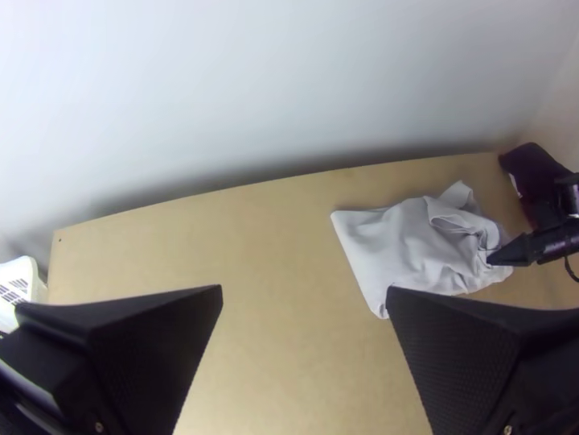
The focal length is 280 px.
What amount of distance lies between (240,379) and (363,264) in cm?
23.7

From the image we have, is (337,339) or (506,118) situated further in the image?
(506,118)

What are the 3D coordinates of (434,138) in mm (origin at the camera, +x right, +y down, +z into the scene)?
(403, -222, 680)

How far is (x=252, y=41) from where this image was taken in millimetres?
382

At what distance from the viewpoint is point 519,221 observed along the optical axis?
0.483m

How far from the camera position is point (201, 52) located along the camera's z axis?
37.4cm

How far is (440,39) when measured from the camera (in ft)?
1.386

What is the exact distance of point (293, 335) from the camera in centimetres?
35.0

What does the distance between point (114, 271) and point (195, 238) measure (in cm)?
15.1

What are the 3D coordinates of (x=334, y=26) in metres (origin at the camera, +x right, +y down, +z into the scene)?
(0.073, -0.324, 0.387)

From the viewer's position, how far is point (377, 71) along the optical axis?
47.5cm

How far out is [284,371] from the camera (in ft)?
1.052

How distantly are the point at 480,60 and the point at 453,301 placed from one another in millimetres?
703

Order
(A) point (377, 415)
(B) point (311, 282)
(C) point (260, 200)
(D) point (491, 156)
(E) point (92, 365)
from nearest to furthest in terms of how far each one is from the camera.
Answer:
1. (E) point (92, 365)
2. (A) point (377, 415)
3. (B) point (311, 282)
4. (C) point (260, 200)
5. (D) point (491, 156)

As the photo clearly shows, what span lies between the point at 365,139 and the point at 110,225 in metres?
0.579

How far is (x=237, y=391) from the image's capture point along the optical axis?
30.2 cm

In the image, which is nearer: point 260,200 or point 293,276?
point 293,276
